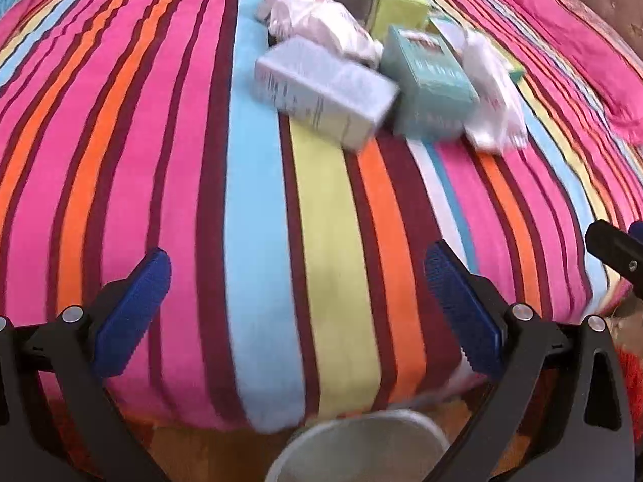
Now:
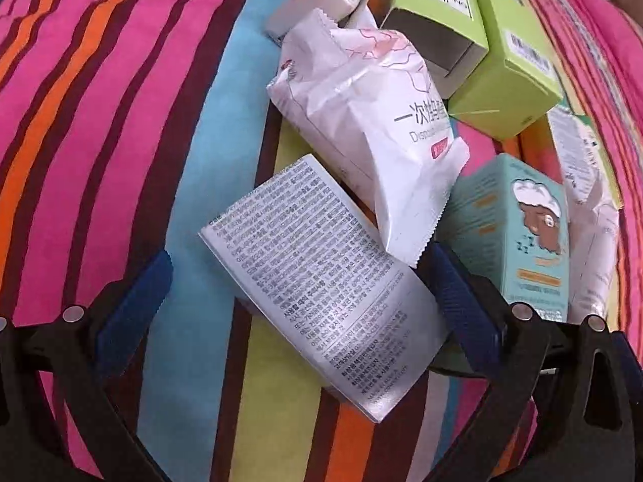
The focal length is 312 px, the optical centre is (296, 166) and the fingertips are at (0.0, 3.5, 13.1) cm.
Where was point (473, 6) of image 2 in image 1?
out of view
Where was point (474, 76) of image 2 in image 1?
[376, 11]
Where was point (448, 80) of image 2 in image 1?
[364, 20]
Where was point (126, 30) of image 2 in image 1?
[170, 29]
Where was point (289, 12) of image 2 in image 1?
[266, 5]
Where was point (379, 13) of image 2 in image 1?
out of view
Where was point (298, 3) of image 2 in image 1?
out of view
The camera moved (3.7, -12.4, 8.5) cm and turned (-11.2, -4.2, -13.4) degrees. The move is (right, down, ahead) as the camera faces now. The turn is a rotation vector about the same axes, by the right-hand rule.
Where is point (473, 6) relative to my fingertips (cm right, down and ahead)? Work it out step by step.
Match in image 1: out of view, so can't triangulate
Depth by eye ≈ 14.0 cm
Right of the camera ≈ 10.1 cm
Down from the camera ≈ -9.2 cm
From the fingertips = (right, down, depth) - fingertips = (10.1, -9.2, 14.0) - (0.0, 3.5, 13.1) = (10.1, -12.7, 0.9) cm
Is that point where the fingertips would close? no
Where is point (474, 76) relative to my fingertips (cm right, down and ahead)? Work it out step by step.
Match in image 1: (376, 11)
Lens distortion: too large to triangulate
Depth by eye ≈ 14.0 cm
Right of the camera ≈ 9.4 cm
Down from the camera ≈ -4.7 cm
From the fingertips = (right, down, depth) - fingertips = (9.4, -4.7, 14.0) - (0.0, 3.5, 13.1) = (9.4, -8.2, 0.9) cm
Is that point where the fingertips would close? no
